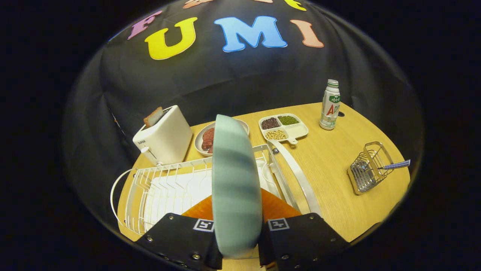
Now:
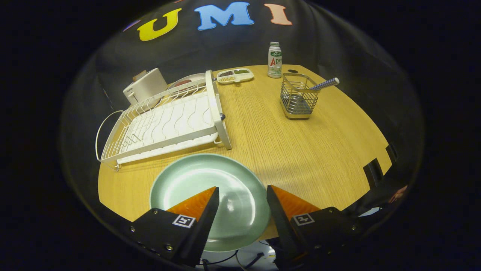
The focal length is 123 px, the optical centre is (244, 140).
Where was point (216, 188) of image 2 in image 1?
out of view
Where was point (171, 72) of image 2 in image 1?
[195, 106]
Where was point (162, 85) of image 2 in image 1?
[186, 132]
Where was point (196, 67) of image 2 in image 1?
[227, 104]
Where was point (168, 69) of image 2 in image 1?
[191, 103]
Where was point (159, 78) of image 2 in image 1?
[180, 122]
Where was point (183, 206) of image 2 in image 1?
on the gripper
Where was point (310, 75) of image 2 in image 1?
[357, 118]
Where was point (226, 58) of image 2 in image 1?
[262, 95]
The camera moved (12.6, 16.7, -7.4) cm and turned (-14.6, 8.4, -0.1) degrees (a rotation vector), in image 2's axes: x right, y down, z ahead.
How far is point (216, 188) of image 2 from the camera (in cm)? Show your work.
Same point in image 1: out of view, so can't triangulate
Estimated depth: about 13.9 cm
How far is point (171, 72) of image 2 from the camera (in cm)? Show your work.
Same point in image 1: (195, 106)
Lens distortion: too large to triangulate
Estimated depth: about 58.2 cm
